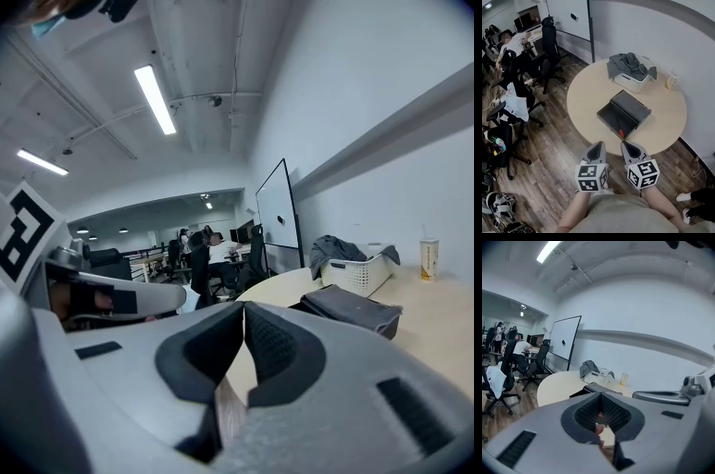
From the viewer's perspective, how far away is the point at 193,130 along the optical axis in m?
2.318

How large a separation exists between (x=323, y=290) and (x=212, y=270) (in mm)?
1834

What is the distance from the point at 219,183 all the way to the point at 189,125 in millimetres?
1362

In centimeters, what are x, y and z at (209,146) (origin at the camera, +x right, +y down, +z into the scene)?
(-71.8, -223.0, 307.5)

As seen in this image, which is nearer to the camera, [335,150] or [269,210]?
[335,150]

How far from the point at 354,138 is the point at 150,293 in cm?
104.2

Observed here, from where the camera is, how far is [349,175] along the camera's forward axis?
2.526 feet

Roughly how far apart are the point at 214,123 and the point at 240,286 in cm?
289.6

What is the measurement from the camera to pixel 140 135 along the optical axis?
88.45 inches

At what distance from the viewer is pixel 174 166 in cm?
301.3

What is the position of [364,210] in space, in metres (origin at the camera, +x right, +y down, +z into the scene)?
(0.840, -0.171, 0.706)

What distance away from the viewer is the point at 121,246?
437.1 cm

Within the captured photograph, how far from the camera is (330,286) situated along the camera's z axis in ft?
1.292

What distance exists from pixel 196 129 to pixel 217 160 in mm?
906

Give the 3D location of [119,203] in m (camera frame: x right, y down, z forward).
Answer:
(-2.965, -0.835, 2.918)

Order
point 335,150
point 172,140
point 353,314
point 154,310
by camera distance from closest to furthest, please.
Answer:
point 154,310, point 353,314, point 335,150, point 172,140

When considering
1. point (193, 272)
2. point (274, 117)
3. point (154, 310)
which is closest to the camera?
point (154, 310)

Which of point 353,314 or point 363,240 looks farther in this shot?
point 363,240

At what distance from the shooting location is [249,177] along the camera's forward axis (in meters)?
3.166

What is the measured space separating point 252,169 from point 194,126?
4.811 feet

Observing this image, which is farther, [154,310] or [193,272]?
[193,272]

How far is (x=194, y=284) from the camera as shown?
113.9cm

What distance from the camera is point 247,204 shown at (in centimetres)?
312.9
